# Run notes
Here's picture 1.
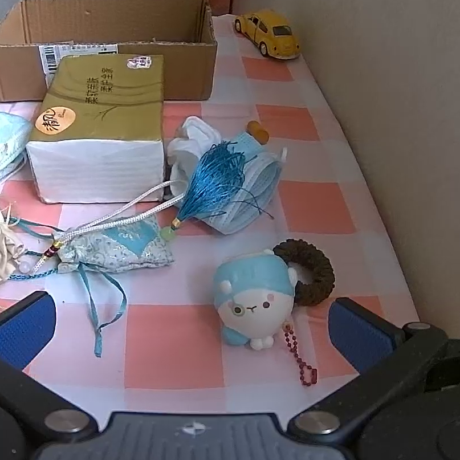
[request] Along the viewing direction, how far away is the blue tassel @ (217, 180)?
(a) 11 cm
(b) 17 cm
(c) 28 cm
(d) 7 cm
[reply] c
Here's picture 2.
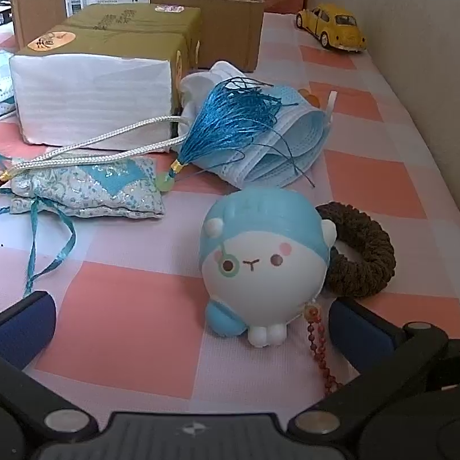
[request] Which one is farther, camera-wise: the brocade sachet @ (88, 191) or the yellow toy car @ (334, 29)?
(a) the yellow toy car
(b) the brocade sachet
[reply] a
